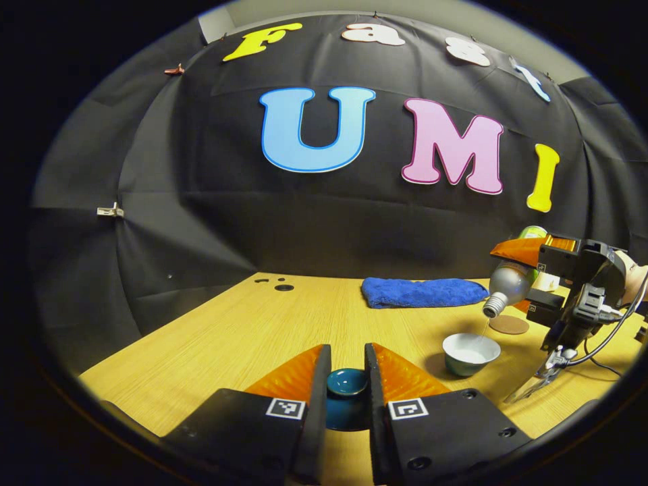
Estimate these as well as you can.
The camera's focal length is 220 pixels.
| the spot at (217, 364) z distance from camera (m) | 0.226 |
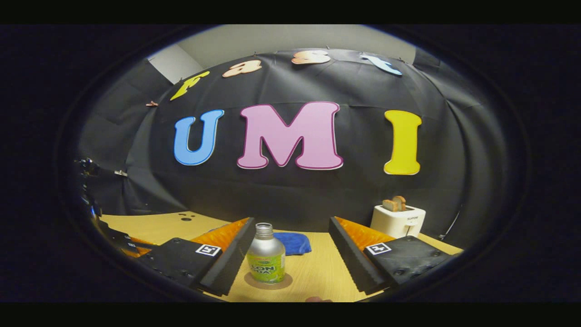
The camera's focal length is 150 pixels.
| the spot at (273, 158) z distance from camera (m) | 0.490 |
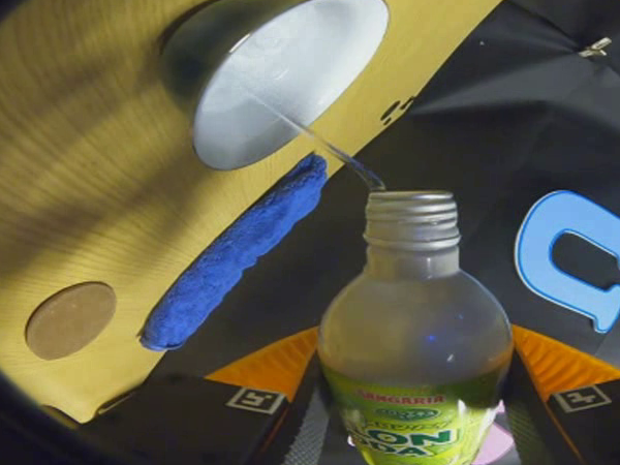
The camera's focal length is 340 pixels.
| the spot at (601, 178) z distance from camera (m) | 0.418 |
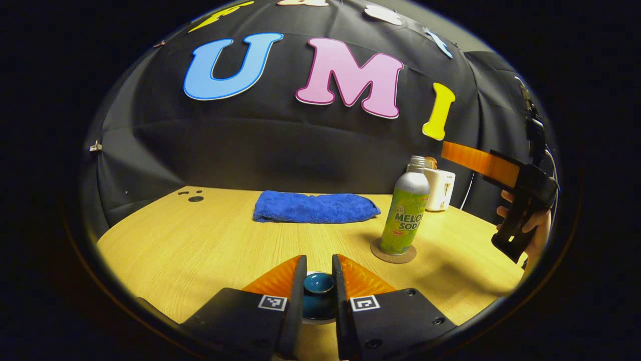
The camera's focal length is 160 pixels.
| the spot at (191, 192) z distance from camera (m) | 0.469 |
